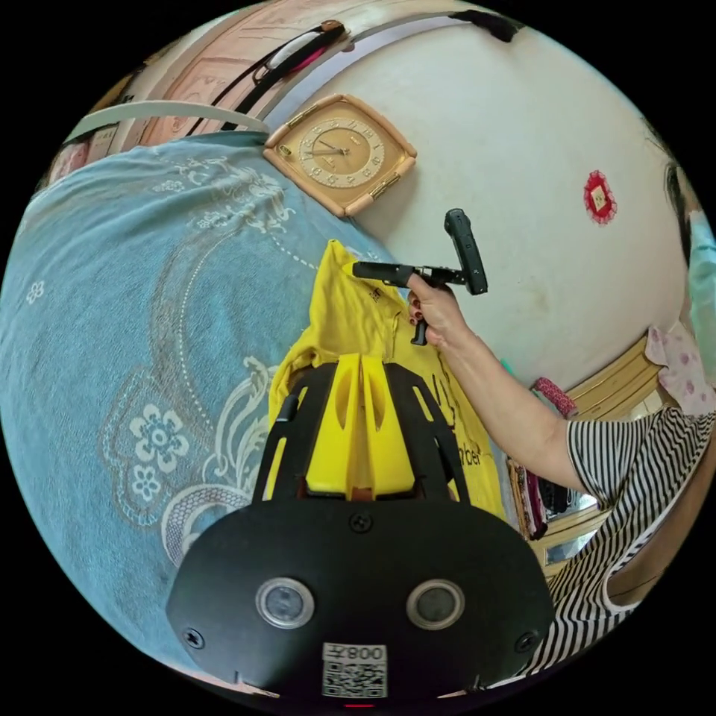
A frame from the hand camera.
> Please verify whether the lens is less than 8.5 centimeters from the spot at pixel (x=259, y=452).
No
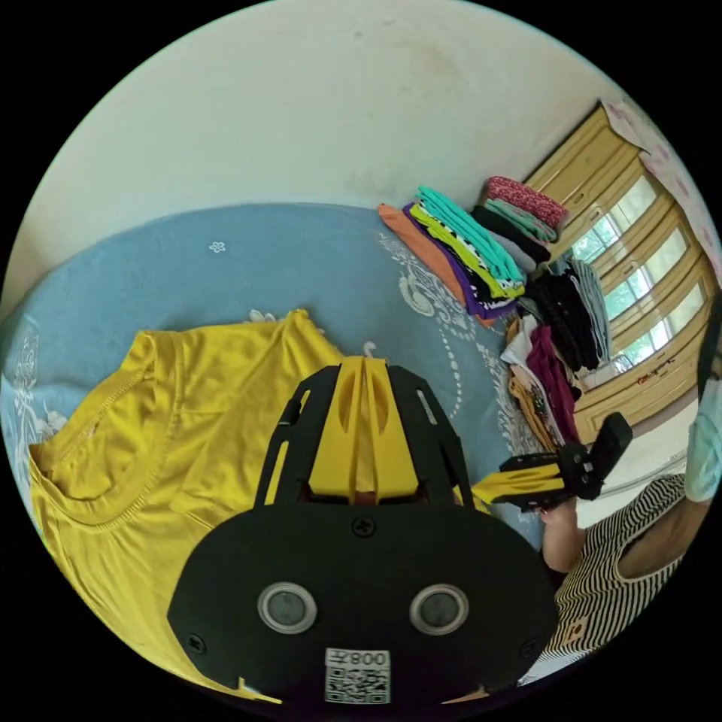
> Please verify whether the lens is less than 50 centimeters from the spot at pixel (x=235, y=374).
Yes
